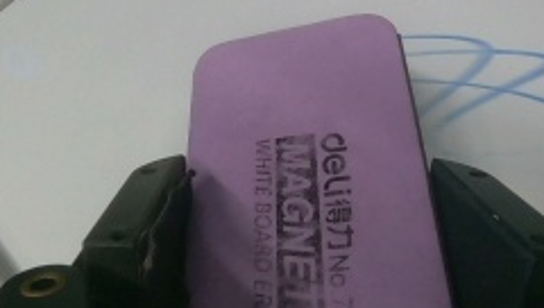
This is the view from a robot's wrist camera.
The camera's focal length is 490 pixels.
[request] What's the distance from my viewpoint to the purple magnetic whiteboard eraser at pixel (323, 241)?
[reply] 3.2 inches
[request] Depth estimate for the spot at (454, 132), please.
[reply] 5.2 inches
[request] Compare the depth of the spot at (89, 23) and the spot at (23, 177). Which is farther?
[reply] The spot at (89, 23)
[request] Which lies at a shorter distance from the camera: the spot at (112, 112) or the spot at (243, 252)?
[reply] The spot at (243, 252)
